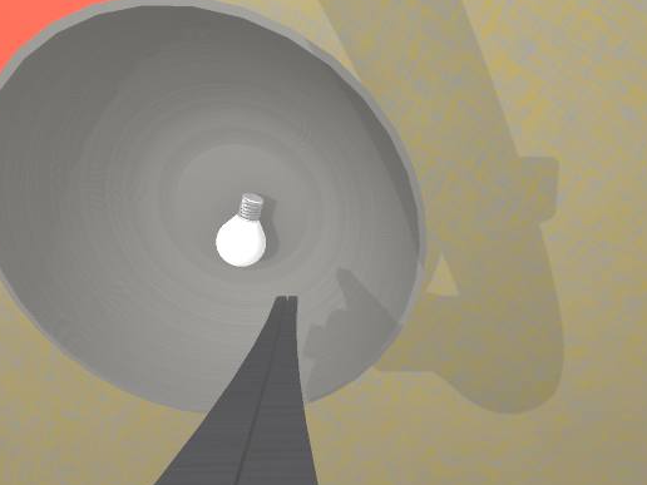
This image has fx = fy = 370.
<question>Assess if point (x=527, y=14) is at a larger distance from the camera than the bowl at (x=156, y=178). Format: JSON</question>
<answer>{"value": false}</answer>
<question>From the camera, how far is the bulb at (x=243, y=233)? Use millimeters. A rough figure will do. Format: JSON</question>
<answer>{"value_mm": 202}</answer>
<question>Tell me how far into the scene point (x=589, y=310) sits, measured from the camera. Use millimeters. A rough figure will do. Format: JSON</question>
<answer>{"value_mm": 242}</answer>
